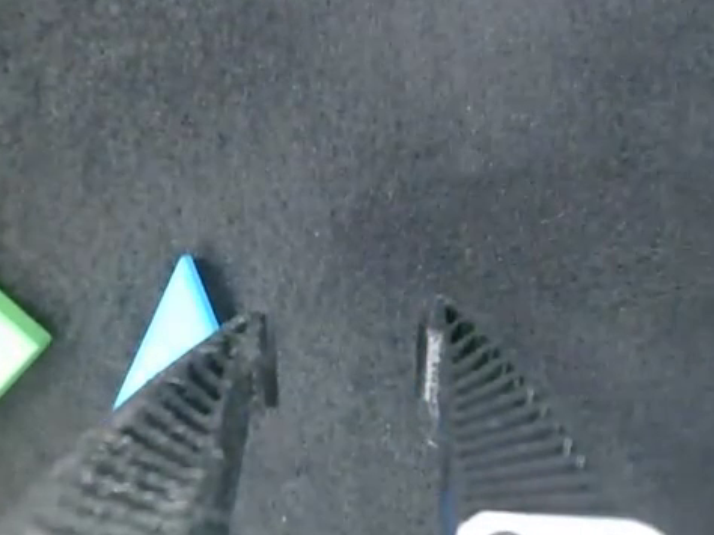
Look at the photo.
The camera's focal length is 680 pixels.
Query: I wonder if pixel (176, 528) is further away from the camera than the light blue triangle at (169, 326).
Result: nope
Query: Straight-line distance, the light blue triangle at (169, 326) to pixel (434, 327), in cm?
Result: 5.6
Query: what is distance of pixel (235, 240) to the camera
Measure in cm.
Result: 14.6
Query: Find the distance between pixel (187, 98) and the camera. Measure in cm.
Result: 14.1
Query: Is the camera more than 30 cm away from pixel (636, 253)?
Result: nope
